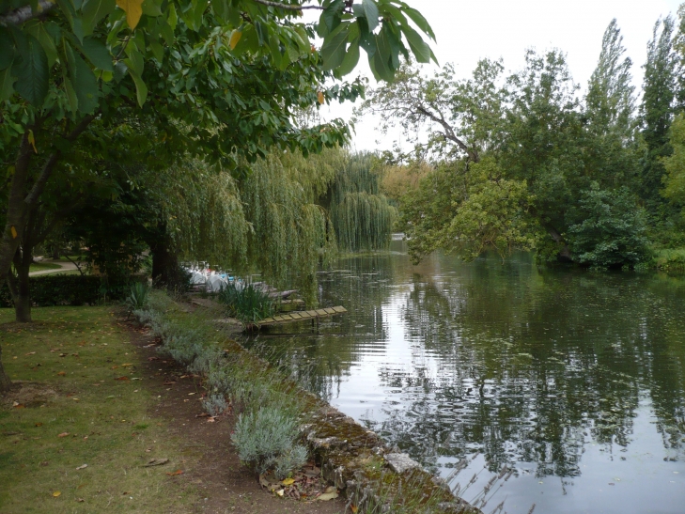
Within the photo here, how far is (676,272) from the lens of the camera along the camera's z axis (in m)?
24.2

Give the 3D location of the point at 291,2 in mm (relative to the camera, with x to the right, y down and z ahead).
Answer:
(-485, -2432, 5184)

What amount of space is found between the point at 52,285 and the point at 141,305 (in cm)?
492

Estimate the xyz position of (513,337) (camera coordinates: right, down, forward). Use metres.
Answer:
(3.68, 1.74, 11.68)

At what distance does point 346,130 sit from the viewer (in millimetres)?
6086

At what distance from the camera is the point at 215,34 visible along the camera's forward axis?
4536 millimetres

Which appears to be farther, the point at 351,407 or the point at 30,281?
the point at 30,281

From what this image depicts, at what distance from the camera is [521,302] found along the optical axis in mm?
16683

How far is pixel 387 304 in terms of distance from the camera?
55.2 ft

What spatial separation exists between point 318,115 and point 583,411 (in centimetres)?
1018

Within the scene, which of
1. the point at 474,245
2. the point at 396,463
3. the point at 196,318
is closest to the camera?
the point at 396,463

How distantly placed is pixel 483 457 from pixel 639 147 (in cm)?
3040

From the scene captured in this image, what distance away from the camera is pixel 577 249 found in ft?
93.3

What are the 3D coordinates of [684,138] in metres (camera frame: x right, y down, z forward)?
(17.04, -5.90, 27.03)

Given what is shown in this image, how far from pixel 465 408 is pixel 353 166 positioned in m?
17.9

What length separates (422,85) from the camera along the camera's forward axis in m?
20.6

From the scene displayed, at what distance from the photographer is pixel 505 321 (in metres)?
13.5

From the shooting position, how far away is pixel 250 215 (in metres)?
12.1

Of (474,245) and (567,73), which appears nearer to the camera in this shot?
(474,245)

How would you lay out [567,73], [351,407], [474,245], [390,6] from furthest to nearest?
1. [567,73]
2. [474,245]
3. [351,407]
4. [390,6]

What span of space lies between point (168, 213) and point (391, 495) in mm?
9319

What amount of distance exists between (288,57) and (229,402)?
3.47 metres

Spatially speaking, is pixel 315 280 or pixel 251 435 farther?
pixel 315 280
